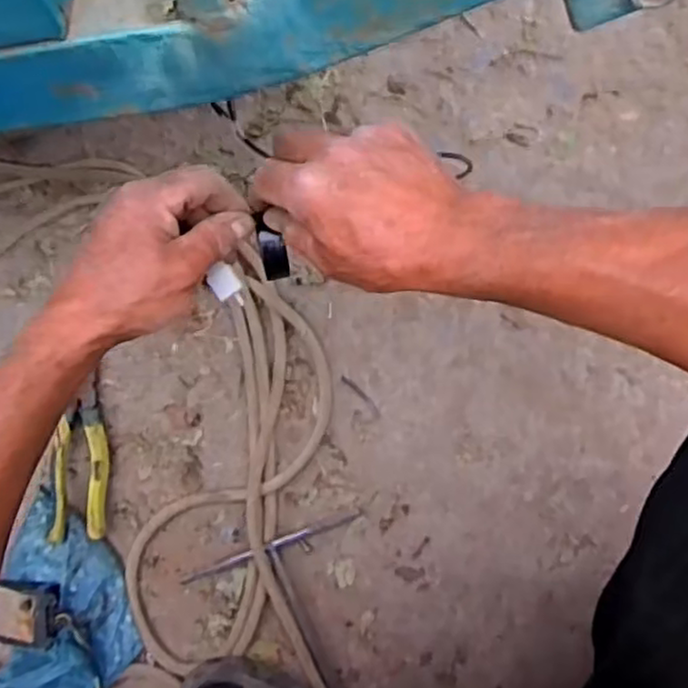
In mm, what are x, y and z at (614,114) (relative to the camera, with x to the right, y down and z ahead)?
(260, -221, 710)

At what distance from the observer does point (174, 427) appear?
0.72 meters

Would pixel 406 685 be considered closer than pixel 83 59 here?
No

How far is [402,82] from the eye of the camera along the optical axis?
72.8 centimetres

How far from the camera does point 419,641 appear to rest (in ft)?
2.25

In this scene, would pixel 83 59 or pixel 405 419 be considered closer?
pixel 83 59

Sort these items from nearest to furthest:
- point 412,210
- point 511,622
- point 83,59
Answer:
point 83,59 → point 412,210 → point 511,622

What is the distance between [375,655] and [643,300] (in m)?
0.50

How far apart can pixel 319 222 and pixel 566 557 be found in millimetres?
446

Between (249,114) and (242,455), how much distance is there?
1.132 ft

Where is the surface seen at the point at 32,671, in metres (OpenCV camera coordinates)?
(-0.288, 0.302, 0.662)

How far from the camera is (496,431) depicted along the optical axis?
2.279ft

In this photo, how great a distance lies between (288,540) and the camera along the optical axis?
68.9 cm

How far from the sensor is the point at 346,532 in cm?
69.4

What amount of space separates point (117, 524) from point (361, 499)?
24.1 centimetres

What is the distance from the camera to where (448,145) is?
70.8 cm

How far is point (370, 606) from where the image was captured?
69.1 cm

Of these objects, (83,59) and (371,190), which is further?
(371,190)

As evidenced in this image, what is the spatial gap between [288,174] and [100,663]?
0.53m

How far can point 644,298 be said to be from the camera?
0.31 metres

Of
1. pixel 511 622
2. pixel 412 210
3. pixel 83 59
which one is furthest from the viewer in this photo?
pixel 511 622

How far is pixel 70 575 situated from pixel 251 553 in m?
0.18

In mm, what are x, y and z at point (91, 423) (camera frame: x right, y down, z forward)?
(-252, 79, 715)
